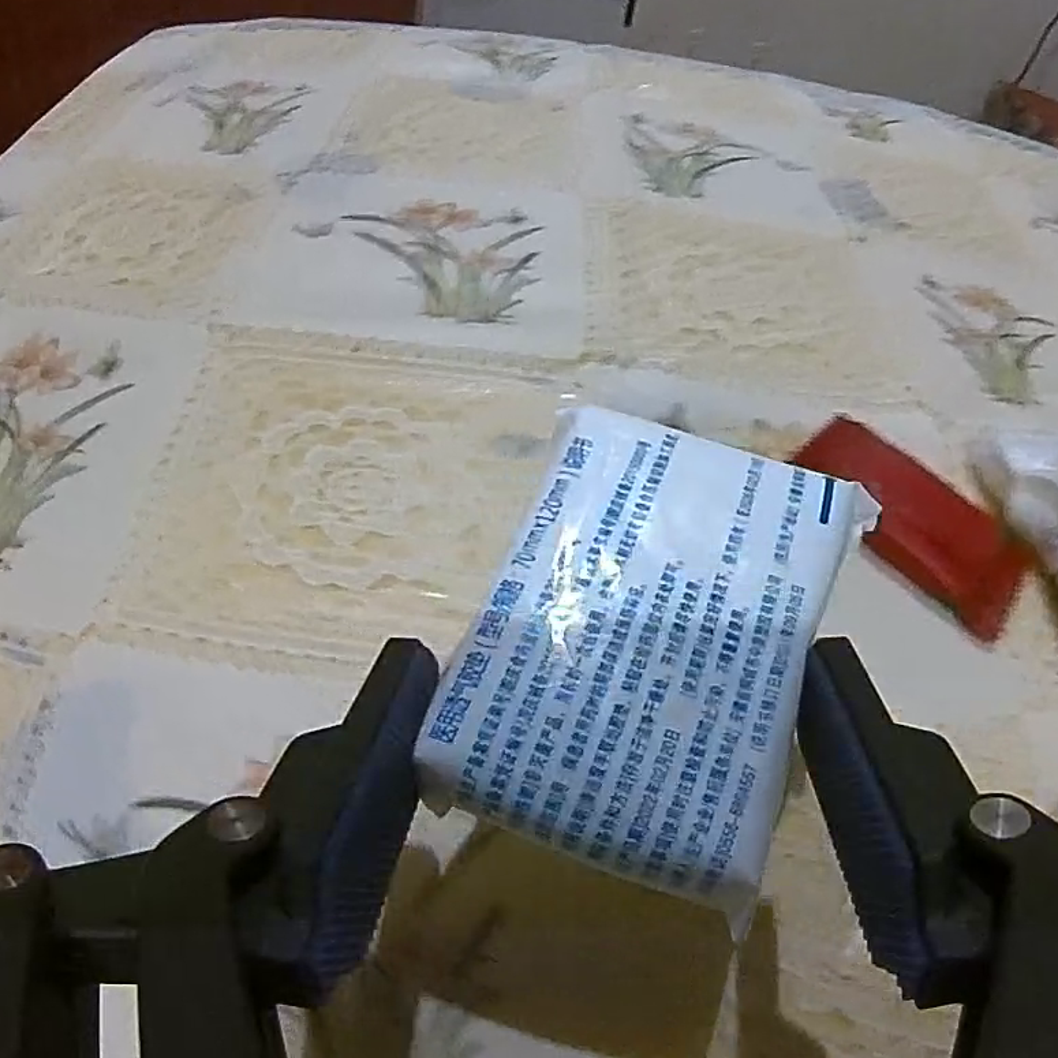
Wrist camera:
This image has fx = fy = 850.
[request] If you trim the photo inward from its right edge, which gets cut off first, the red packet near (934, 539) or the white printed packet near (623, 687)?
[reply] The red packet
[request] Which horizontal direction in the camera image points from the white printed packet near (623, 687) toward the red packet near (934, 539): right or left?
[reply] Right
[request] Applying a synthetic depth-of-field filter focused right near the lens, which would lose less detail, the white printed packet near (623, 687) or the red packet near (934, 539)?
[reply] The white printed packet
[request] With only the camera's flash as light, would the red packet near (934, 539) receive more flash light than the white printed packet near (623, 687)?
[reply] No
